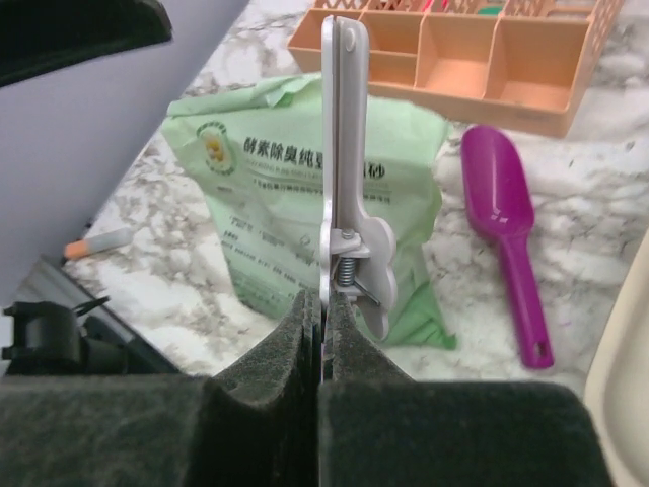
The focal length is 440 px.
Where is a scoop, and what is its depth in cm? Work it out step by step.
Position in the image: (499, 208)
Endpoints: (477, 125), (542, 369)
Apparent size = sqrt((542 - 477)^2 + (369 - 125)^2) = 253 px
Actual size: about 23.0 cm
Depth = focal length * actual size / apparent size = 440 * 23.0 / 253 = 40.0 cm
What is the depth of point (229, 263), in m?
0.413
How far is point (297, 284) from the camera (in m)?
0.360
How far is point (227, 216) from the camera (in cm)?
41.3
